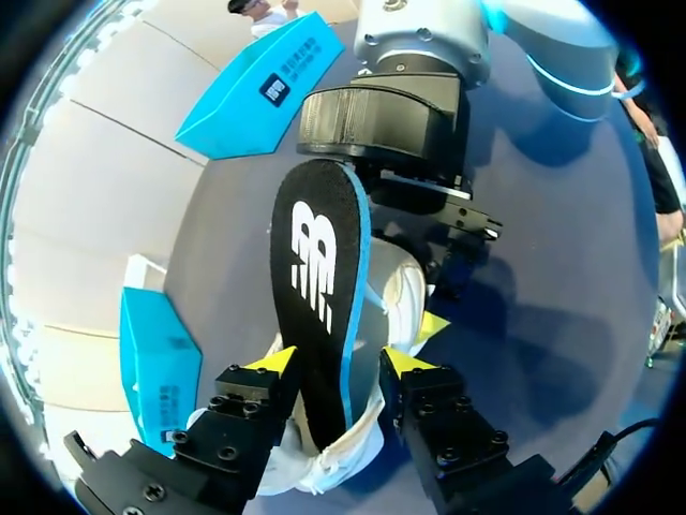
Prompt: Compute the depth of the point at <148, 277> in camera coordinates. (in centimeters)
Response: 109.1 centimeters

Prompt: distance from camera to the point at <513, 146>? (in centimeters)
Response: 17.9 centimeters

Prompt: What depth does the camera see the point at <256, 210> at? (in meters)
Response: 0.350 meters

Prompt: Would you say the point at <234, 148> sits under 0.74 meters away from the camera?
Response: yes

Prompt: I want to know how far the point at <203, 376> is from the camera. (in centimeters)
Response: 34.9 centimeters

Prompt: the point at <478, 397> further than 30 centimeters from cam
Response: no

